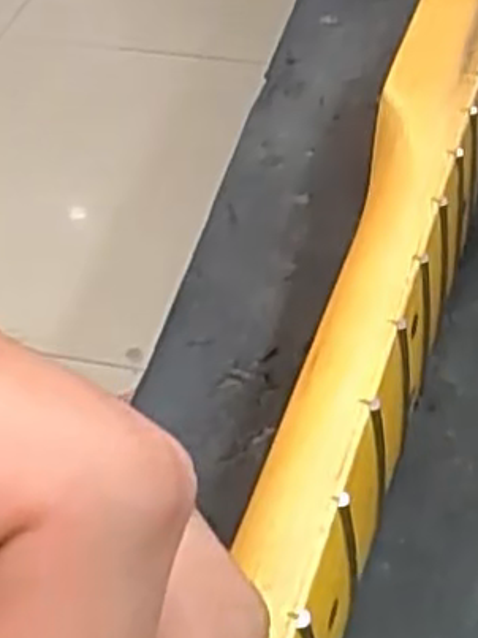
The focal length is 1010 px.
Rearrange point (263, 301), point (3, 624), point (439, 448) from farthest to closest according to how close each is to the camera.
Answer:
point (263, 301) > point (439, 448) > point (3, 624)

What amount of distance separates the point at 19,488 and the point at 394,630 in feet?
0.48

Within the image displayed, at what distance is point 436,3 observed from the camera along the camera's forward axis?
0.28 metres

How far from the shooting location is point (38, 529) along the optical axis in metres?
0.10

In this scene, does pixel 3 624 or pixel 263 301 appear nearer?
pixel 3 624

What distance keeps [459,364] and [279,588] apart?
110 mm

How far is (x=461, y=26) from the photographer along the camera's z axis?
0.881ft

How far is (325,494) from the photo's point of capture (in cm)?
18.5

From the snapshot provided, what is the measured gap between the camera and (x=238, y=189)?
32.3 cm

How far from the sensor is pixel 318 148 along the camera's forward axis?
1.077ft

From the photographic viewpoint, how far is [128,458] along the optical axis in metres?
0.11

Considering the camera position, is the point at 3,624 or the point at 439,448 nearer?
the point at 3,624

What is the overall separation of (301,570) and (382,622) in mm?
59

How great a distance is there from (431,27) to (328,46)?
0.327 ft

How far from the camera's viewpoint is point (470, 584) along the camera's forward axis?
229 millimetres

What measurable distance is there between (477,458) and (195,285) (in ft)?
0.33

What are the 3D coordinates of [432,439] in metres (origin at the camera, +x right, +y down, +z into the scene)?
(0.049, 0.031, 0.254)

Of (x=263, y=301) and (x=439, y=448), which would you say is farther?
(x=263, y=301)

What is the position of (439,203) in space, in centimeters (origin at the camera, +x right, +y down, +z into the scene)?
(4.6, -2.7, 22.8)

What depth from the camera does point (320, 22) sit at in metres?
0.37

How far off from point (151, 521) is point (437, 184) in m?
0.15

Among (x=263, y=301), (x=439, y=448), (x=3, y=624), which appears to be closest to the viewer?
(x=3, y=624)

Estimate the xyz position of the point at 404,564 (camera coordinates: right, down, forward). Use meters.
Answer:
(0.038, 0.056, 0.233)
